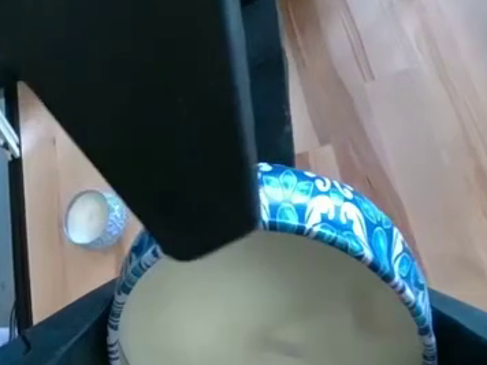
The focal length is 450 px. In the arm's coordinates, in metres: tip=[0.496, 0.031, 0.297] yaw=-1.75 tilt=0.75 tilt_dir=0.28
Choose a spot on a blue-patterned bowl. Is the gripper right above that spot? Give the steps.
Blue-patterned bowl: pixel (275, 313)
Spot straight below the gripper: (270, 295)
Offset right in the image ≈ 0.003 m
Offset up in the image ≈ -0.005 m
Image right, in the arm's axes = (cos(yaw), sin(yaw)) = (cos(-1.75), sin(-1.75)) = (-0.178, -0.984)
Image up, in the arm's axes = (-sin(yaw), cos(yaw)) = (0.984, -0.178)
Move = offset right × image right + offset up × image up = 0.003 × (-0.178, -0.984) + (-0.005) × (0.984, -0.178) = (-0.005, -0.002) m
Goal = tip + move = (0.496, 0.031) + (-0.005, -0.002) = (0.491, 0.029) m
Distance to move = √((-0.005)² + (-0.002)²) = 0.005 m
Lined up (within 0.02 m)? 0.005 < 0.02, so yes
